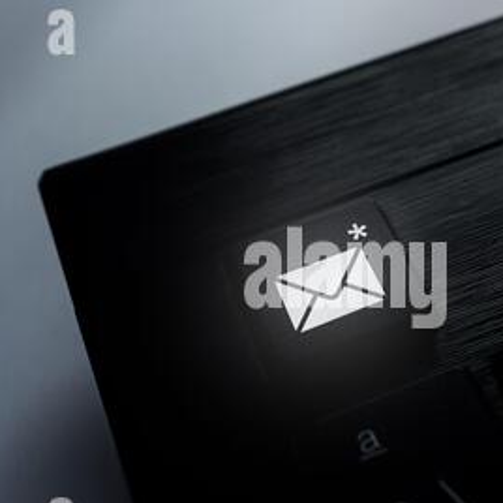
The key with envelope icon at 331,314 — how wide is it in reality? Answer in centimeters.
1.3 cm

